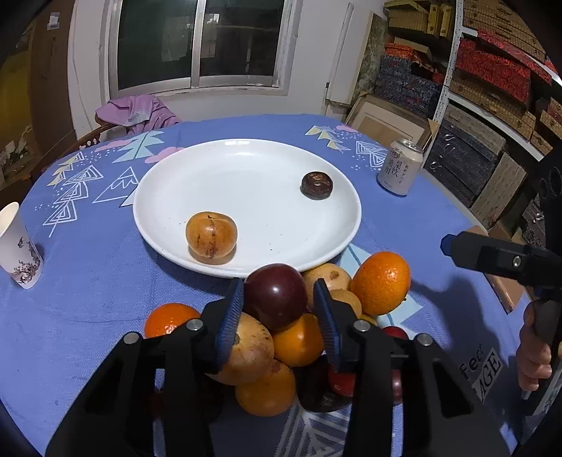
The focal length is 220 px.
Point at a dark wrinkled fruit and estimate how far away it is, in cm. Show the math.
Location: (317, 184)
Endpoints: (300, 185), (332, 185)
Apparent size = 332 - 300 = 32 px
Real size ≈ 4.1 cm
Distance from the camera = focal length × real size / apparent size = 220 × 4.1 / 32 = 28.2 cm
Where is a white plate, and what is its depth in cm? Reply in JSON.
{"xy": [248, 181], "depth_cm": 28.4}
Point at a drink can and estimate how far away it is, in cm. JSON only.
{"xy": [404, 156], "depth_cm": 28.8}
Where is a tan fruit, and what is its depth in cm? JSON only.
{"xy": [250, 359], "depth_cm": 9.8}
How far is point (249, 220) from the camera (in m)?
0.228
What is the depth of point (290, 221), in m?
0.237
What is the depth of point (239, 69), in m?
1.089
